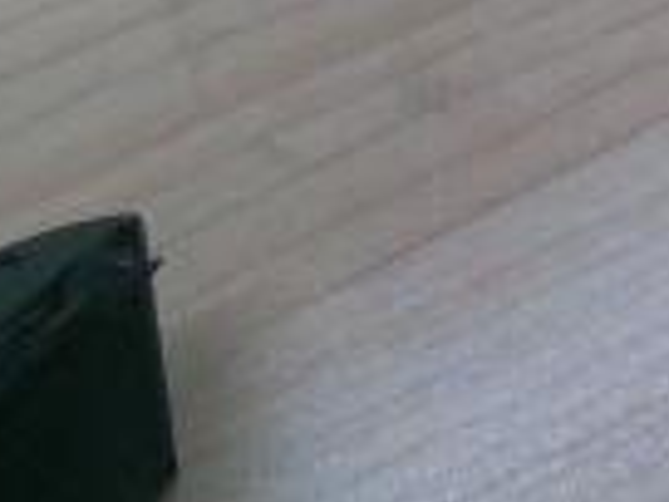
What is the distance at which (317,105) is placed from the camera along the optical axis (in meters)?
0.115

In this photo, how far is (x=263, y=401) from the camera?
104 mm

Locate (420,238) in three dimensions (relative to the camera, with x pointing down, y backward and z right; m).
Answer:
(-0.001, -0.107, 0.009)

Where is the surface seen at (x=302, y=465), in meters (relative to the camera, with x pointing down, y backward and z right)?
(0.019, -0.101, -0.002)

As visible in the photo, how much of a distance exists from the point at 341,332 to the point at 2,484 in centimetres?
3.8

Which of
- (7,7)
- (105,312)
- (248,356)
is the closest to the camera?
(105,312)

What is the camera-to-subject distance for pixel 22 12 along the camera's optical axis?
0.419ft

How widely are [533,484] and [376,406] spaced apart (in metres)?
0.016

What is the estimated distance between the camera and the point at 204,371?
0.107 meters

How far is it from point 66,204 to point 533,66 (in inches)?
1.96

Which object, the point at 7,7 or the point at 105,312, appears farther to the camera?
the point at 7,7

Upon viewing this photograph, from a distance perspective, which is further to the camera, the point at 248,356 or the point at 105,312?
the point at 248,356

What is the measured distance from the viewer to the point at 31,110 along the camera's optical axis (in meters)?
0.122

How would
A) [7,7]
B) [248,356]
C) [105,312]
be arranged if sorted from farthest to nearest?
[7,7]
[248,356]
[105,312]

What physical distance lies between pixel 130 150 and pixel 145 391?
0.037m

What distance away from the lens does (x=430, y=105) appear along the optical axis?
0.370ft

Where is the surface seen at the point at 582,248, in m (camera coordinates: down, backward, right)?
(0.000, -0.103, 0.024)

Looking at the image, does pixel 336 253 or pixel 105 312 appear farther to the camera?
pixel 336 253

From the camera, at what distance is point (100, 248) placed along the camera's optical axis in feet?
0.276

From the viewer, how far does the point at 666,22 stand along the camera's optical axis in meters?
0.111

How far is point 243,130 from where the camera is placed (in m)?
0.116

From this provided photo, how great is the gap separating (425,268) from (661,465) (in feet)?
0.097

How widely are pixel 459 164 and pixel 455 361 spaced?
0.068 feet
